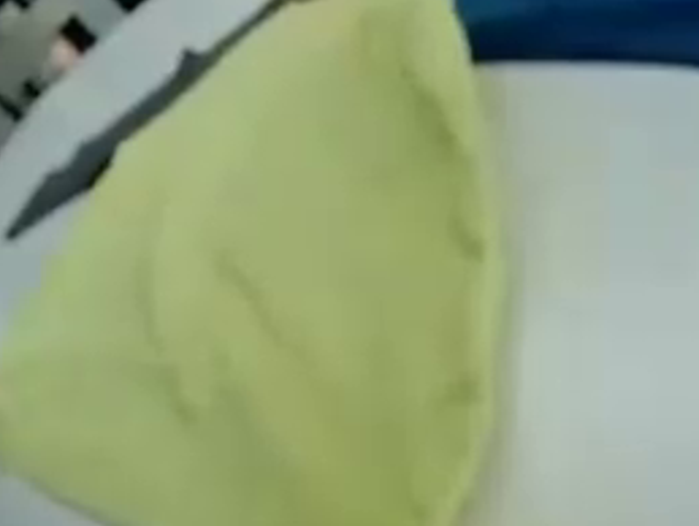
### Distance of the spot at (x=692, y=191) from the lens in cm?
13.3 cm

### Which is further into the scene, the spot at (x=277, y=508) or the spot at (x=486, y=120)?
the spot at (x=486, y=120)

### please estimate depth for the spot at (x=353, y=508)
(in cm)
13.0 cm

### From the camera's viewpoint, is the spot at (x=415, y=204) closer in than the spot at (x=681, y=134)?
no

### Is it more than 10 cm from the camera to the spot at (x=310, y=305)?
yes

